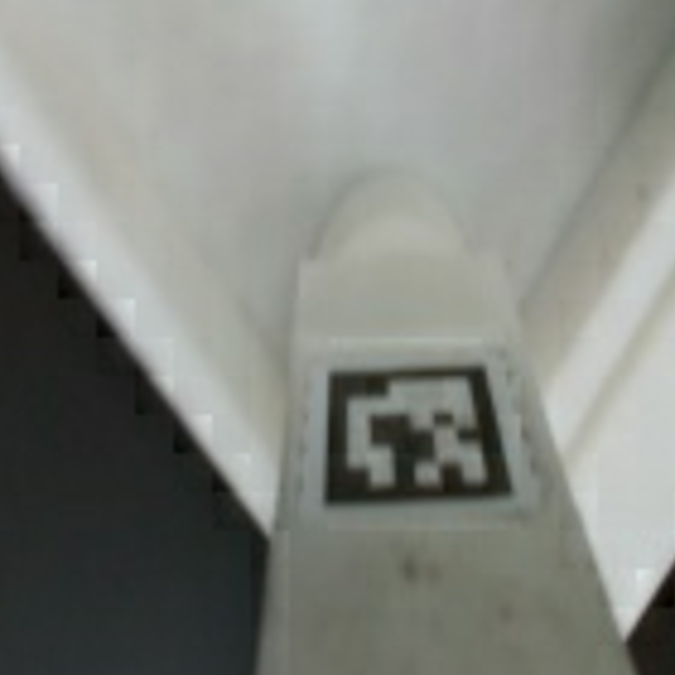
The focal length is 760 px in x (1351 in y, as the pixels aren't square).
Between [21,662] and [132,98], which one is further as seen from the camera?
[21,662]

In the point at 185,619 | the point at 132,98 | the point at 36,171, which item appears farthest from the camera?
the point at 185,619

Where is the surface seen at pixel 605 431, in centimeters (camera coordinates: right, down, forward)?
(4.5, 0.9, 12.7)

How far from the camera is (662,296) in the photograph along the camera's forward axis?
0.124 meters

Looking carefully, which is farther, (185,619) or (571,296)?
(185,619)

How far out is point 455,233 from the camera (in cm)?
14.3

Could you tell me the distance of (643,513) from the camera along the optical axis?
0.422ft

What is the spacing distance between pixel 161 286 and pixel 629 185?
8.3cm

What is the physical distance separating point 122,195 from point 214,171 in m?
0.018

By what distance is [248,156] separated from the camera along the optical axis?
0.146 m

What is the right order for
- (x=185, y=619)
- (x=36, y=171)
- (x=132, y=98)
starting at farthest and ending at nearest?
(x=185, y=619) > (x=132, y=98) > (x=36, y=171)

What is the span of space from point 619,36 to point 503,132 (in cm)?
2.3

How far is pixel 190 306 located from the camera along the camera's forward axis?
5.31 inches

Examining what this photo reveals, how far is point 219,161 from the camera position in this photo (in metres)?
0.147

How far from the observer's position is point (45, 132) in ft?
0.410

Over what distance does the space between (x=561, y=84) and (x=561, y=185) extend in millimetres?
11

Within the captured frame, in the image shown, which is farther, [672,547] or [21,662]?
[21,662]

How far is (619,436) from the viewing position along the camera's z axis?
5.00 inches

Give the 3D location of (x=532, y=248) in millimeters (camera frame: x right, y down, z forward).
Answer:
(39, -10, 149)

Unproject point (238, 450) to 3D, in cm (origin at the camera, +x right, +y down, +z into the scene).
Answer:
(-1.7, 1.1, 12.8)

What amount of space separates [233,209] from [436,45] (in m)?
0.042

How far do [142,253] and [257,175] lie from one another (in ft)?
0.085

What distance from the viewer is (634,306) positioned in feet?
0.413
